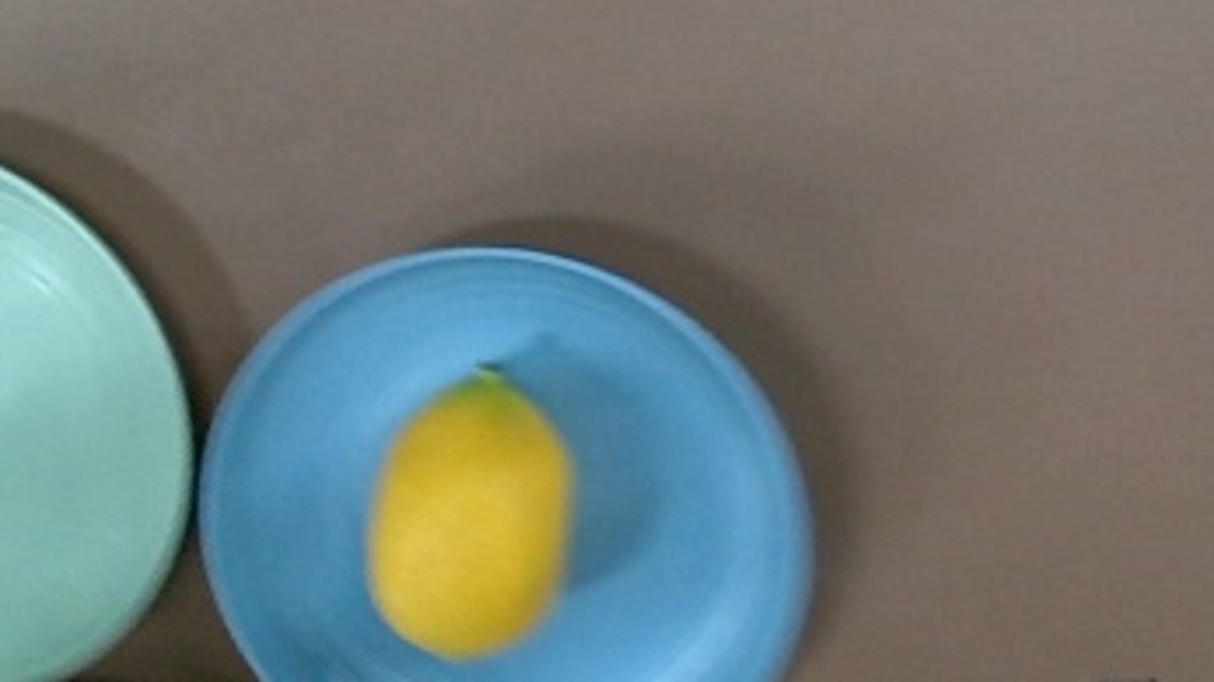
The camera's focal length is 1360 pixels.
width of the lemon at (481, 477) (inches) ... 2.3
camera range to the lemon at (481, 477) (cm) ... 39.9
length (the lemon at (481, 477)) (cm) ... 8.6
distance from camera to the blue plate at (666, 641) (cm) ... 45.0
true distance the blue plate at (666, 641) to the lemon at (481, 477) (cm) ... 9.7
